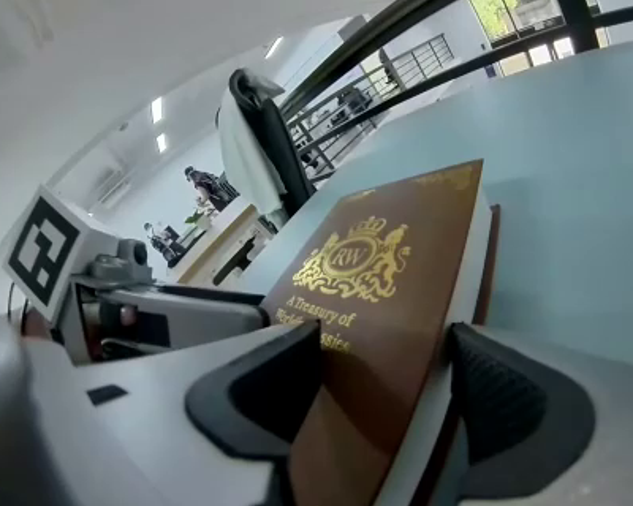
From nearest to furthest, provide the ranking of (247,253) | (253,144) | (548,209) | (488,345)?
(488,345) → (548,209) → (253,144) → (247,253)

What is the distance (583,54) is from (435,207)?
48.3cm

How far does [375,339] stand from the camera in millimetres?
113

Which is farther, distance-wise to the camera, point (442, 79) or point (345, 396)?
point (442, 79)

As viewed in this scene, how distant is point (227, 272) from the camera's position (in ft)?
3.692

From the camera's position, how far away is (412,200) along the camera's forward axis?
5.28 inches

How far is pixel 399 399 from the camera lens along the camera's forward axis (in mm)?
94

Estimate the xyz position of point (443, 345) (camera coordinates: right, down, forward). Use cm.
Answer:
(5.5, 4.4, 9.6)

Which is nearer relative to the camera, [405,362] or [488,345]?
[488,345]

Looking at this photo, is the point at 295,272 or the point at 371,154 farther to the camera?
the point at 371,154

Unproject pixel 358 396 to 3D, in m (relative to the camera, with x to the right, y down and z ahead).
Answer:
(0.017, 0.069, 0.108)

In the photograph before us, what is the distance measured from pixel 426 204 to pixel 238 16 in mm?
4106

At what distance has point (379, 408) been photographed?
9.7 cm

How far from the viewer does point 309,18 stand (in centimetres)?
291.6

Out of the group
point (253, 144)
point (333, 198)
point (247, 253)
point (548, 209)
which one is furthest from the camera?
point (247, 253)

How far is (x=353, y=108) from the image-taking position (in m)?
4.105

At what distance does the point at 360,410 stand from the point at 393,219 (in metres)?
0.104

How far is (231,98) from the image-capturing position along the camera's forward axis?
698 millimetres

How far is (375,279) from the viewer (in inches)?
5.00

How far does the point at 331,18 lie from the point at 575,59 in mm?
4890

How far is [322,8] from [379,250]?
5.071 m

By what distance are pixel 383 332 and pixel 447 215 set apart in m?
0.069

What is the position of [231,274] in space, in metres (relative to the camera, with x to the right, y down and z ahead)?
(-0.383, 0.101, 1.114)
